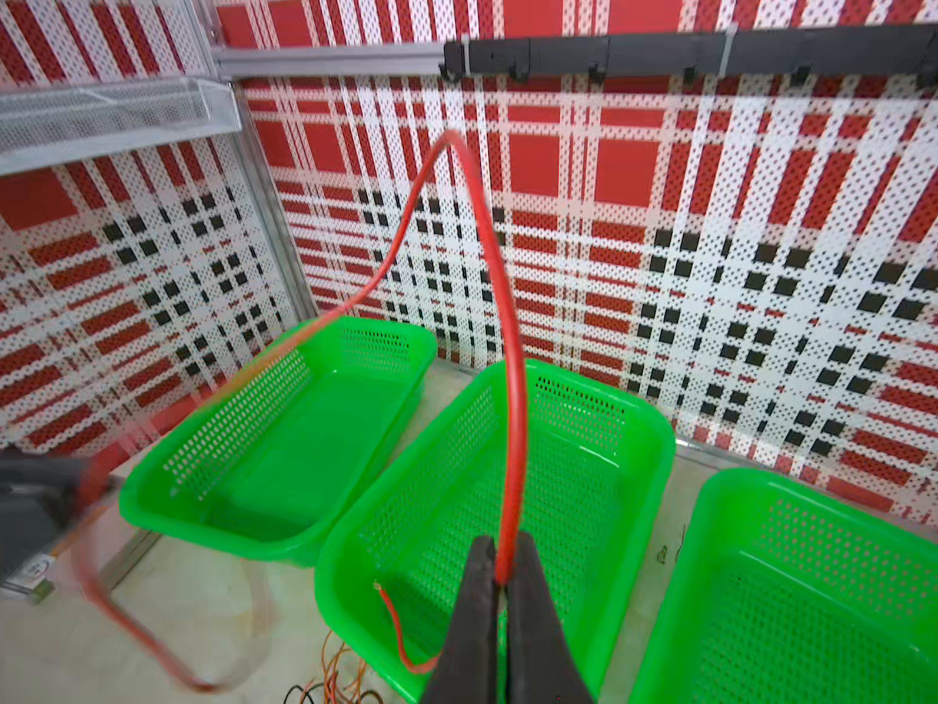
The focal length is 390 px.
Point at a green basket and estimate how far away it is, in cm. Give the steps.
Position in the image: (249, 481)
Edge pixels: (203, 545), (366, 318)
Size in the image = sqrt((366 - 203)^2 + (545 - 318)^2) = 279 px
True size ≈ 37.6 cm
Depth = focal length * true size / size in the image = 390 * 37.6 / 279 = 52.6 cm
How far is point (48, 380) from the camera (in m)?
0.544
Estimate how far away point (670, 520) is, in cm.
49.4
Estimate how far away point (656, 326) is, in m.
0.558
